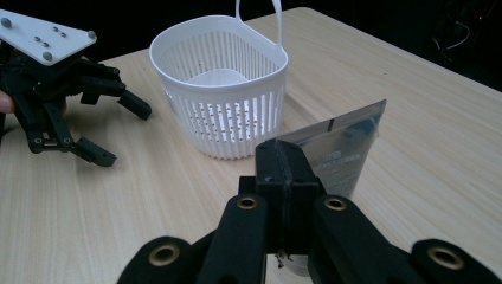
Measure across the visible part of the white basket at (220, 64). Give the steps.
True size: about 11.9 cm
Edges: (172, 106), (287, 60)
Size in the image = sqrt((287 - 172)^2 + (106 - 60)^2) = 124 px
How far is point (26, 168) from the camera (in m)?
0.294
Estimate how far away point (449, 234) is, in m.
0.218
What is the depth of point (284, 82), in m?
0.240
